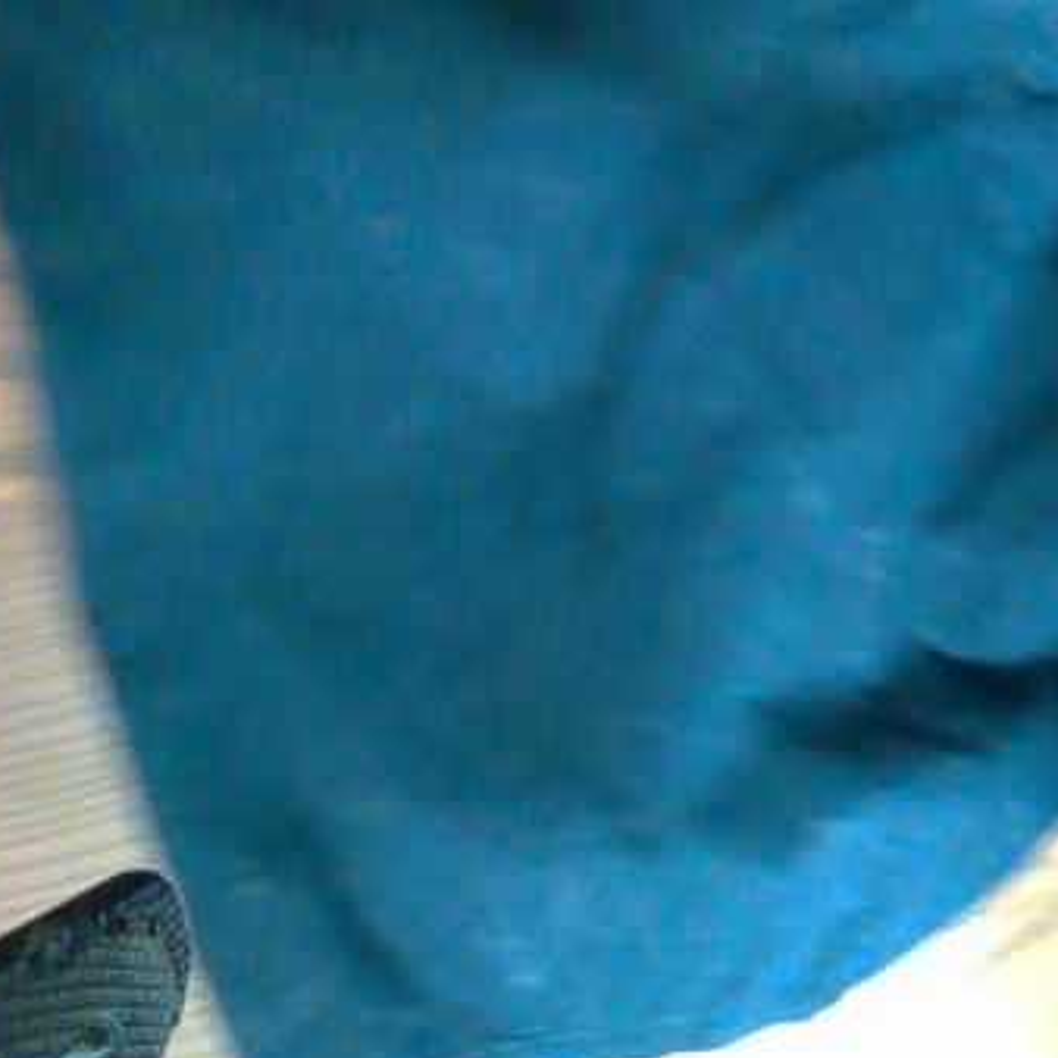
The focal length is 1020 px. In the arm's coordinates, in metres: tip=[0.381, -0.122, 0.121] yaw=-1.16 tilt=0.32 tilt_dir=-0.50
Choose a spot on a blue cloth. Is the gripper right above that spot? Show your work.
Blue cloth: pixel (762, 402)
Going straight down, the gripper lands at: (512, 567)
Offset right in the image ≈ 0.055 m
Offset up in the image ≈ 0.034 m
Image right, in the arm's axes = (cos(yaw), sin(yaw)) = (cos(-1.16), sin(-1.16)) = (0.399, -0.917)
Image up, in the arm's axes = (-sin(yaw), cos(yaw)) = (0.917, 0.399)
Move = offset right × image right + offset up × image up = 0.055 × (0.399, -0.917) + 0.034 × (0.917, 0.399) = (0.053, -0.037) m
New position = tip + move = (0.381, -0.122) + (0.053, -0.037) = (0.434, -0.159) m
Length of the move = √(0.053² + (-0.037)²) = 0.065 m
Lined up (within 0.02 m)? 0.065 ≥ 0.02, so no
